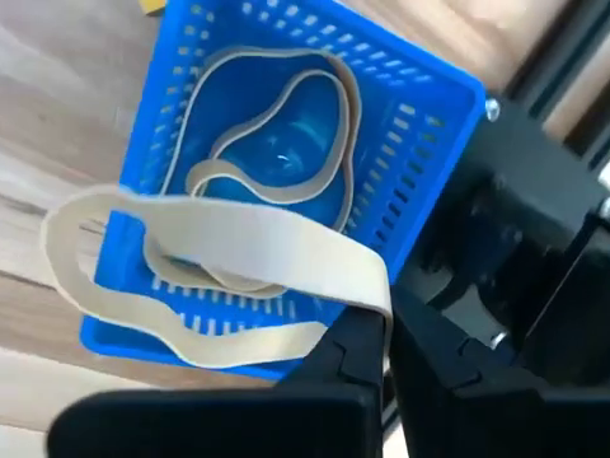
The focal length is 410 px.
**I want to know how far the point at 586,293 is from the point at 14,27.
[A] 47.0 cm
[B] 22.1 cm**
[B] 22.1 cm

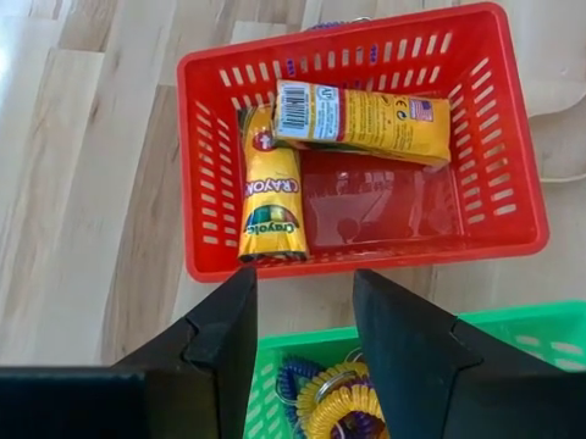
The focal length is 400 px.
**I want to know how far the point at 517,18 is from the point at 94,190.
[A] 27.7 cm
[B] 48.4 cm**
[A] 27.7 cm

